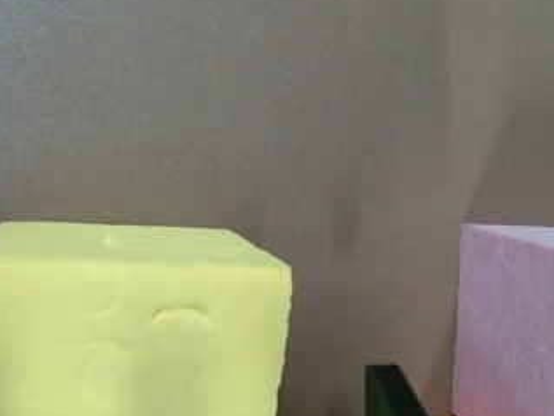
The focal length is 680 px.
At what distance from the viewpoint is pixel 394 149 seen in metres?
0.207

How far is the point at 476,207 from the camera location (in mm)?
218

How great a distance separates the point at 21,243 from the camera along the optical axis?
0.138 metres

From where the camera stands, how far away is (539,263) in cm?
18.3

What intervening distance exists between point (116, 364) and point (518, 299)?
11.4cm

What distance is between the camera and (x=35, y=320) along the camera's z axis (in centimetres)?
12.1

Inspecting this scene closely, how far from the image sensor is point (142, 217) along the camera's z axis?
0.186m

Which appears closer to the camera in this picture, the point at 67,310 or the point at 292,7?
the point at 67,310

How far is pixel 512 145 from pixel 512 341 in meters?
0.062

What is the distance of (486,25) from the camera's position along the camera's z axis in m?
0.212

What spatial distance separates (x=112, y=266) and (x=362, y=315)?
10.3 cm

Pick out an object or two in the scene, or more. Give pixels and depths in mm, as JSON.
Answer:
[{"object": "yellow matte foam cube", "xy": [124, 383], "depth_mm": 127}]

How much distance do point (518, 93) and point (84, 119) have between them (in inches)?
5.30

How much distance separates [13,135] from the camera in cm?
17.3

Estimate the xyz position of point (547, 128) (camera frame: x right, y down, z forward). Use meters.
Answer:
(0.086, -0.026, 0.223)

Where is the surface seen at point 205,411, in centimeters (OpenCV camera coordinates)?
(-1.4, 3.8, 13.2)

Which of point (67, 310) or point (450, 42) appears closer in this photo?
point (67, 310)

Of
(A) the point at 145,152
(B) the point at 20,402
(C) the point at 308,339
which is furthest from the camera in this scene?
(C) the point at 308,339
